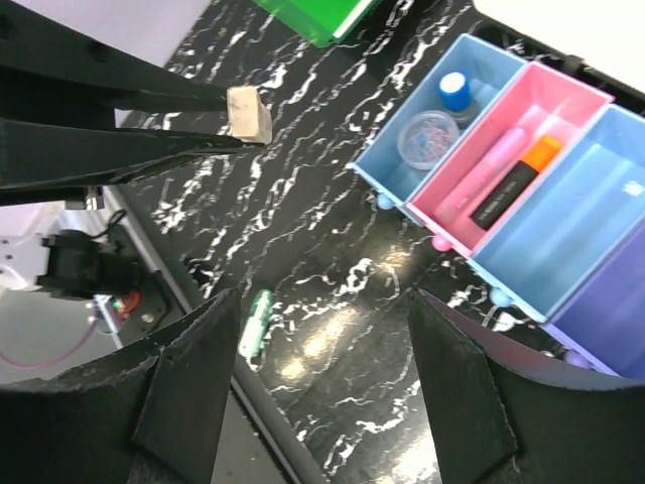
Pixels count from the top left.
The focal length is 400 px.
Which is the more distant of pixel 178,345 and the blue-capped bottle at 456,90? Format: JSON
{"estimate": "blue-capped bottle at 456,90"}
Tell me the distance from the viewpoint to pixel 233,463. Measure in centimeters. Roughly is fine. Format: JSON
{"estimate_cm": 48}
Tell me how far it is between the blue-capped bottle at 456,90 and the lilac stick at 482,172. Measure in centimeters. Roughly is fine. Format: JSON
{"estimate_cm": 8}
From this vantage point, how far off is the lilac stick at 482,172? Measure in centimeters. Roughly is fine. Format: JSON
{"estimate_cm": 39}
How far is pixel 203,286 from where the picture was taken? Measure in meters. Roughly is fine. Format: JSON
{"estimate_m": 0.55}
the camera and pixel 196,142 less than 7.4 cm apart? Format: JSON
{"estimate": false}
